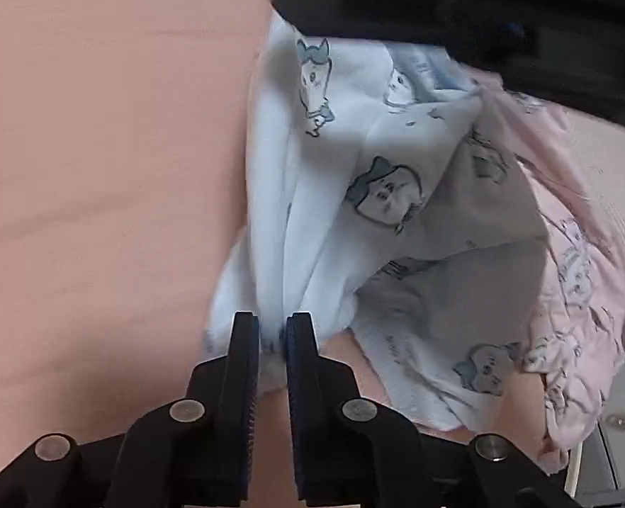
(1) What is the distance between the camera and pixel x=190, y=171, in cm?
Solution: 20.9
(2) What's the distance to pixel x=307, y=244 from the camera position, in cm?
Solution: 16.0
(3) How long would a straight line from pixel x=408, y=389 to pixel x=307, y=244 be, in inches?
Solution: 3.9
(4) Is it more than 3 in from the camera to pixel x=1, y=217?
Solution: yes
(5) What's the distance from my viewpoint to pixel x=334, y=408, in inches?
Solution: 3.7
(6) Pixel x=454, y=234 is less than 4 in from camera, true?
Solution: no
